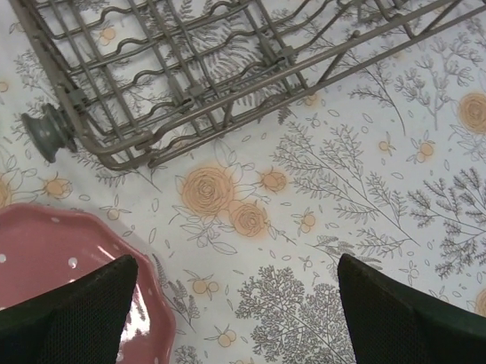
Need depth of the pink dotted plate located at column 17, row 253 from the camera. [mm]
255 mm
Compared with the jaws, is the pink dotted plate on the left or the right?
left
How far forward along the approach axis does the rack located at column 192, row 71 sit relative to the gripper's fingertips in mm?
199 mm
